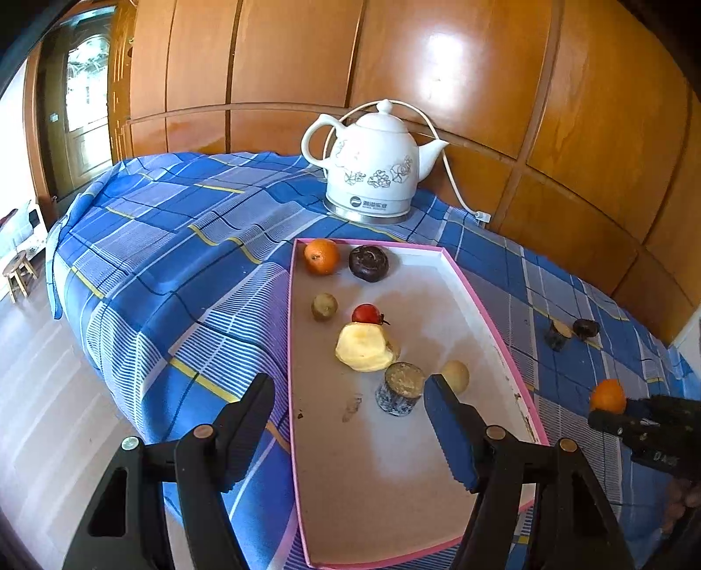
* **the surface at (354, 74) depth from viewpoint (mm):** 423
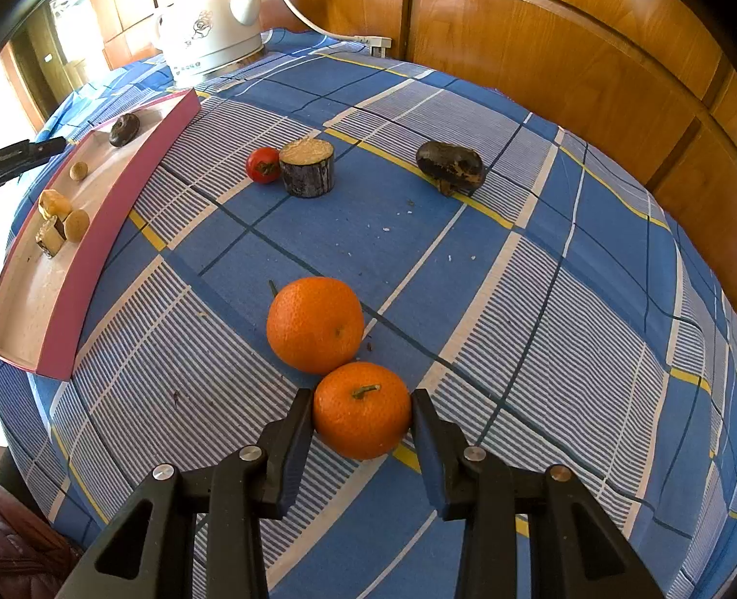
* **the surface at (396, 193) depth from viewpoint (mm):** 189
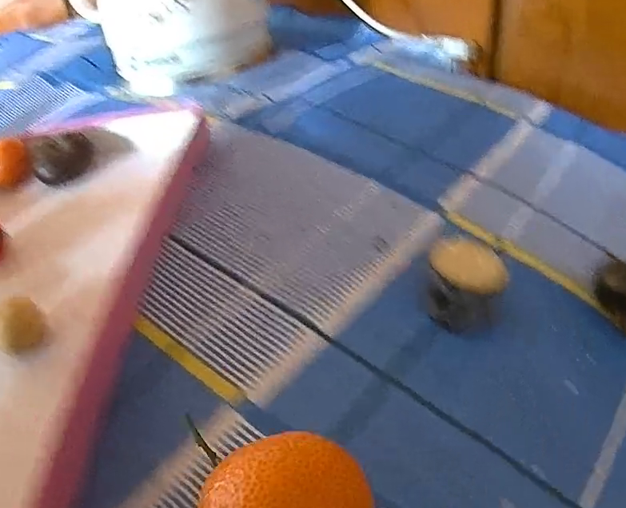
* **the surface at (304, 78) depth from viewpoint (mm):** 413
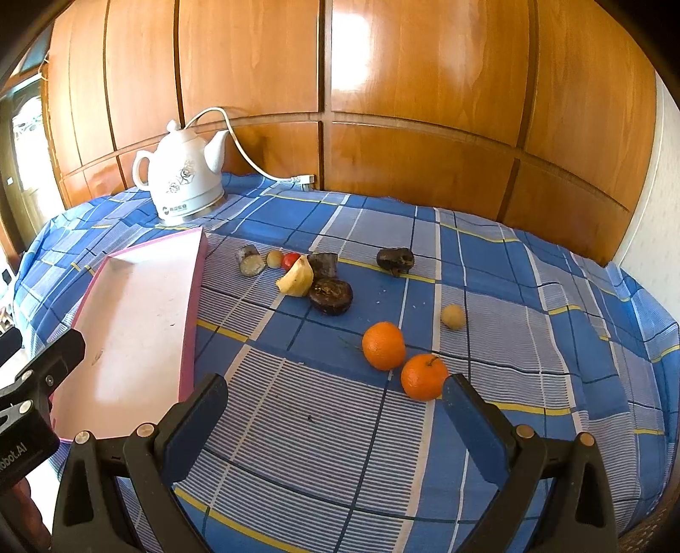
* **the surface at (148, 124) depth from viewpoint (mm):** 481
